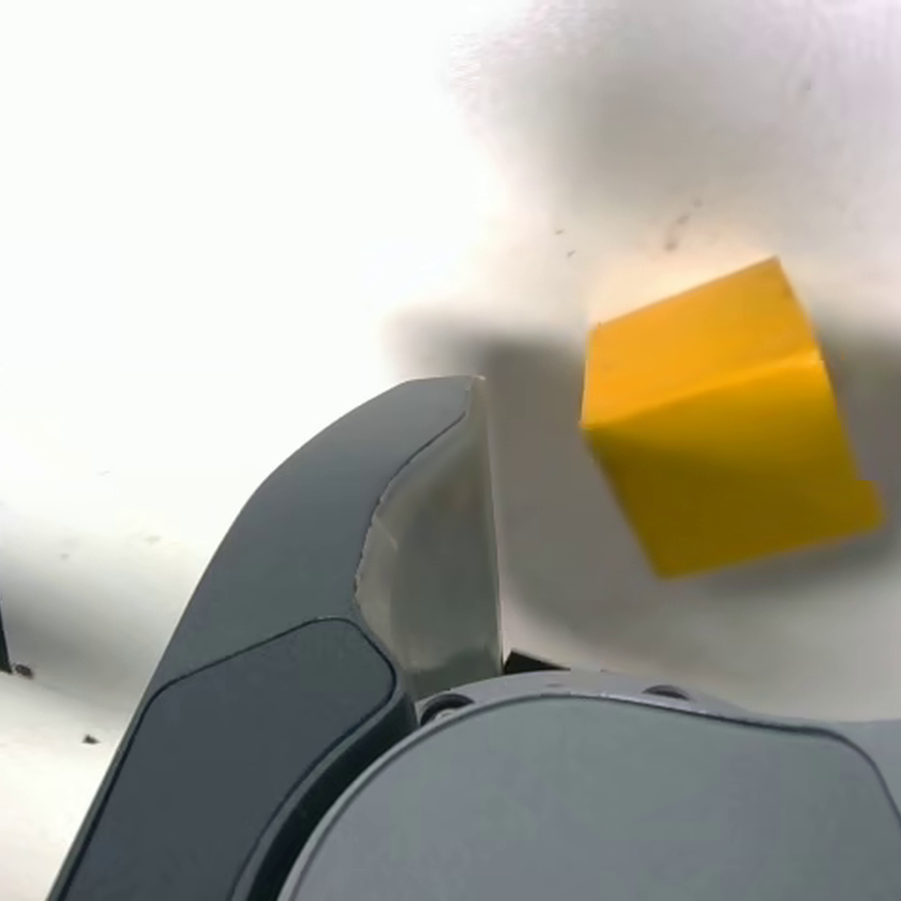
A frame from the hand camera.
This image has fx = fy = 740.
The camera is 14.8 centimetres above the work surface.
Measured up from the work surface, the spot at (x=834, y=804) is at 11.7 centimetres.
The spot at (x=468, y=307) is 0.0 centimetres above the work surface.
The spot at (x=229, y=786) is 11.8 centimetres above the work surface.
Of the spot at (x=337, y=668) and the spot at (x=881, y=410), the spot at (x=337, y=668) is higher.
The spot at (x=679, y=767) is 11.5 centimetres above the work surface.
